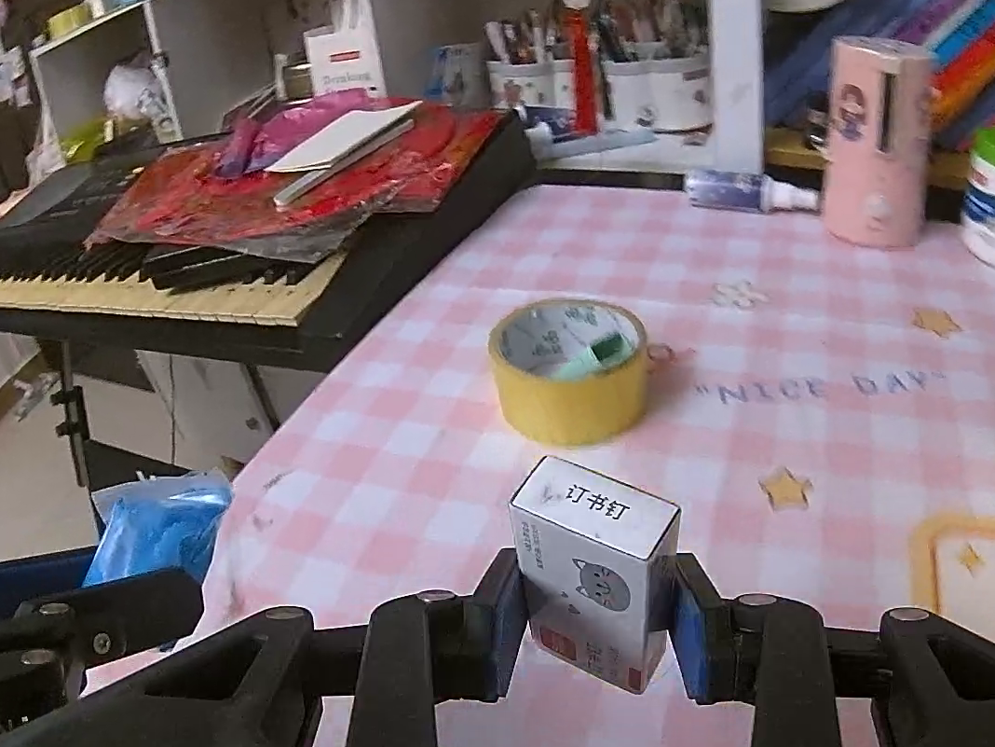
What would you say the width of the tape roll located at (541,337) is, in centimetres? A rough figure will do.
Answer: 8 cm
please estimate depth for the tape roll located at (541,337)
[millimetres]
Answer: 397 mm
